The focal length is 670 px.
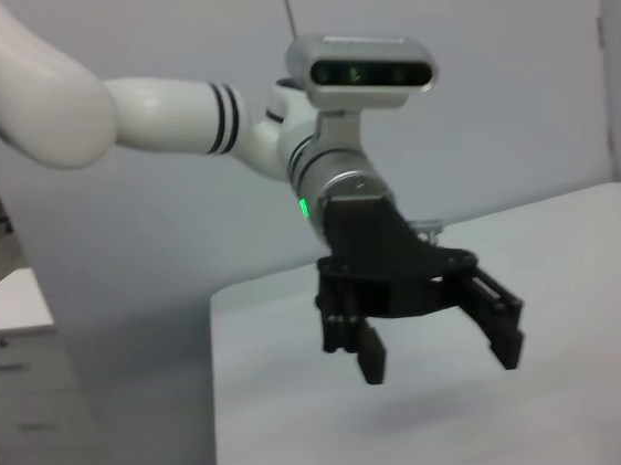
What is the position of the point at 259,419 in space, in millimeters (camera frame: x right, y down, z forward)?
(-46, 168, 607)

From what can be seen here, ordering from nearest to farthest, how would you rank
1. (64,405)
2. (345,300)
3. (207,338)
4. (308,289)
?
(345,300)
(308,289)
(207,338)
(64,405)

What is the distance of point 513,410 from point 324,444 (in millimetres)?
156

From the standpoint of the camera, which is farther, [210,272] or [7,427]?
[7,427]

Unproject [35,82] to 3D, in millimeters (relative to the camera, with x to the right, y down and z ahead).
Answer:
(-167, -91, 413)

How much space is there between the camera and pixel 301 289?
0.84 m

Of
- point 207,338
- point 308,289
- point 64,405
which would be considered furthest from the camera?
point 64,405

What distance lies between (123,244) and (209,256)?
0.11 m

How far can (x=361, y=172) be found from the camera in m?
0.45

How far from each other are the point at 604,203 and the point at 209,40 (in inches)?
21.61

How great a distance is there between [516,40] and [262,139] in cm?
50.5

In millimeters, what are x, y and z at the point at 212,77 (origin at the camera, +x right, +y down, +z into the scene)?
(-120, -190, 824)

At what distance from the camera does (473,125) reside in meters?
0.91

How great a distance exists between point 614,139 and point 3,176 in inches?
31.71

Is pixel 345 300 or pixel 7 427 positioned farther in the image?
pixel 7 427

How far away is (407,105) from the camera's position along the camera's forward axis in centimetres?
87.9

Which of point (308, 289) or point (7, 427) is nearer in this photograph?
point (308, 289)

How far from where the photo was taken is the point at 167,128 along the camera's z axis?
46.8 cm

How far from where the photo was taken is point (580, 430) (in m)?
0.50

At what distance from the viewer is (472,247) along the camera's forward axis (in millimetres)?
843

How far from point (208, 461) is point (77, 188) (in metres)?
0.45

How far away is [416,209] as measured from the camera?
93.0 cm

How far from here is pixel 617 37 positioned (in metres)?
0.86
